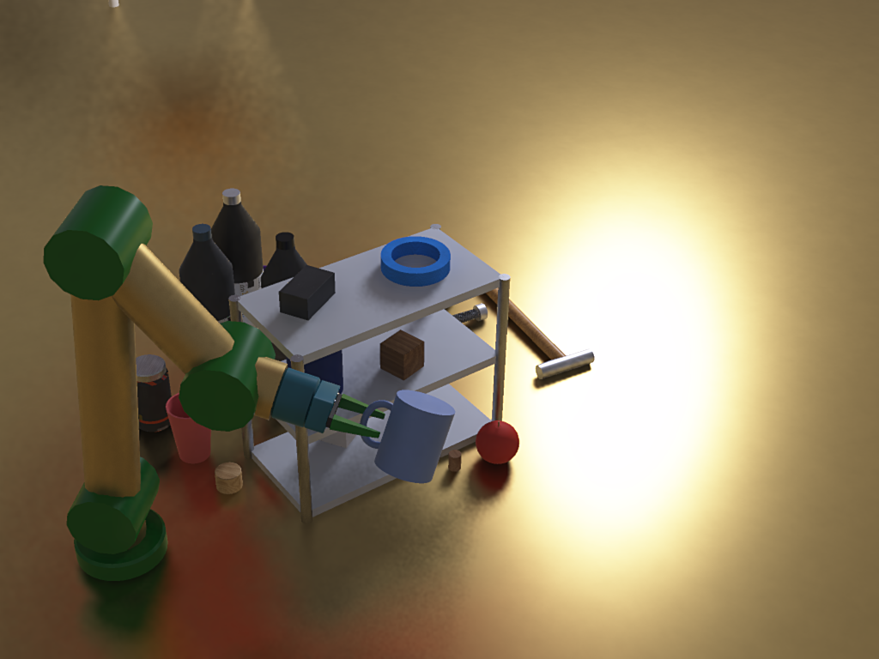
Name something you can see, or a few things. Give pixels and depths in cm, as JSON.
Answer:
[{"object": "block", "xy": [402, 354], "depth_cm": 197.3}, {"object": "bolt", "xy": [473, 314], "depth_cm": 240.2}]

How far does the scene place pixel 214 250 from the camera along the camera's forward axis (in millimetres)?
2093

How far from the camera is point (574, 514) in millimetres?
1996

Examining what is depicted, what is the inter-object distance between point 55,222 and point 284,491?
39.37 inches

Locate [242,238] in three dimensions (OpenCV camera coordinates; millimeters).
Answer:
(-337, -156, 2189)

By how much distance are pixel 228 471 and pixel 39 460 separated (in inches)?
12.79

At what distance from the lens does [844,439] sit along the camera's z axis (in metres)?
2.153

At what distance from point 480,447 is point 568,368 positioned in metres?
0.300

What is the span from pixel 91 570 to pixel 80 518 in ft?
0.312

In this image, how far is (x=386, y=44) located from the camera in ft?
11.426

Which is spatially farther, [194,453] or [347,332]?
[194,453]

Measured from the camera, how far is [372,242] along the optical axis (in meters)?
2.645

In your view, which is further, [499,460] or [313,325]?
[499,460]

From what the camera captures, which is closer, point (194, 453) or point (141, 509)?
point (141, 509)

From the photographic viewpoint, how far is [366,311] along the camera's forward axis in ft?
6.210

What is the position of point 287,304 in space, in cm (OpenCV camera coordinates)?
(-22.3, -3.7, 187.2)

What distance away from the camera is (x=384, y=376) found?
2009 millimetres

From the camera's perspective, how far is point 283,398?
1.670m
